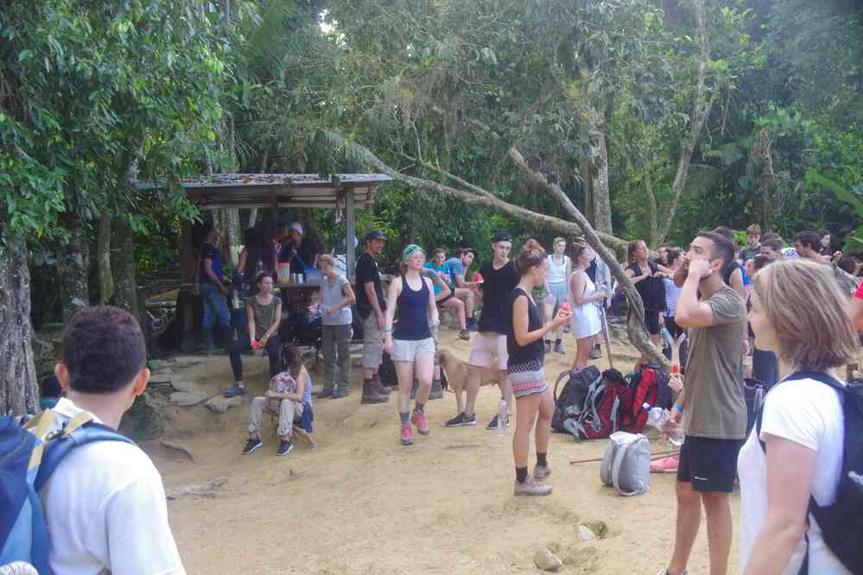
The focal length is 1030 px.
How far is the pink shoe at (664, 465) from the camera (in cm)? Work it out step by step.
Opposite edges: (649, 464), (678, 464)
Physical span across the view ≈ 20.4 cm
Span in the image = 678 - 649 = 29 px
Distance from the camera = focal length × physical span / span in the image = 1030 × 20.4 / 29 = 724.6 cm
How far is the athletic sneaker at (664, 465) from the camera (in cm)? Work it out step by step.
Opposite edges: (649, 464), (678, 464)
Physical span across the view ≈ 20.3 cm
Span in the image = 678 - 649 = 29 px
Distance from the camera = focal length × physical span / span in the image = 1030 × 20.3 / 29 = 721.0 cm
